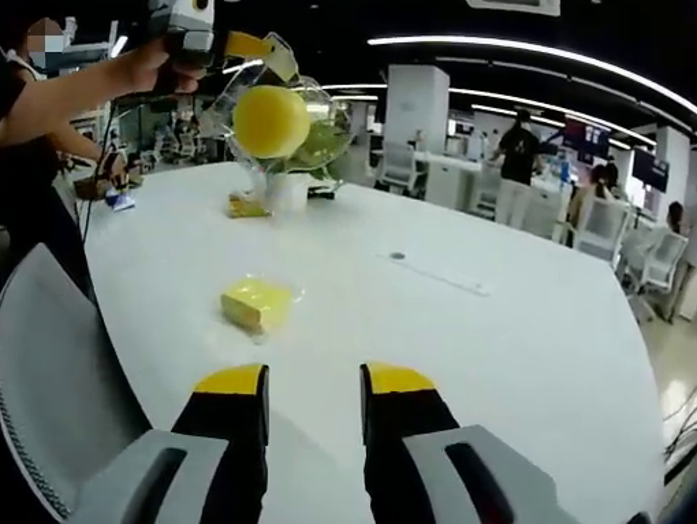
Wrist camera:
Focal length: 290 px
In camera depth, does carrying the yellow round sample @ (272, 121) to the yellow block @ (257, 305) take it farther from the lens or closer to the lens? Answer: Farther
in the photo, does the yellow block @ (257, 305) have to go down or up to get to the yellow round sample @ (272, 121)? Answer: Up
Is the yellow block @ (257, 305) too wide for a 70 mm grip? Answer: Yes
